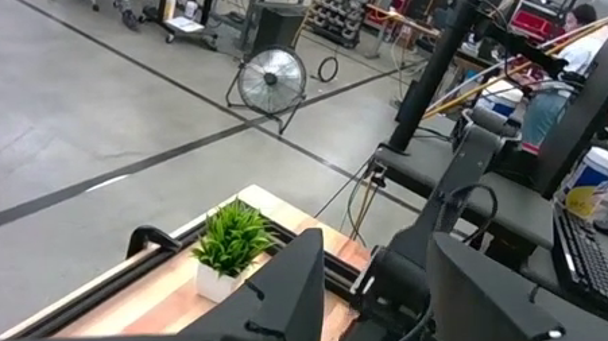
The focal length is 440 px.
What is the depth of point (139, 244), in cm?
72.2
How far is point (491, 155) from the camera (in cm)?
51.8
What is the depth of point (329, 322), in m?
0.729
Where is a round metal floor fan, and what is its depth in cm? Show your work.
Position in the image: (271, 77)
Edge pixels: (252, 109), (296, 54)
Apparent size = √((296 - 252)² + (109 - 54)²) = 70 px
Actual size ≈ 54.5 cm
Depth = focal length × actual size / apparent size = 440 × 54.5 / 70 = 342.6 cm
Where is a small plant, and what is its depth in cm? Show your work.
Position in the image: (235, 241)
Edge pixels: (205, 265), (258, 211)
Apparent size = √((258 - 205)² + (265 - 211)²) = 76 px
Actual size ≈ 11.0 cm
Depth = focal length × actual size / apparent size = 440 × 11.0 / 76 = 63.7 cm
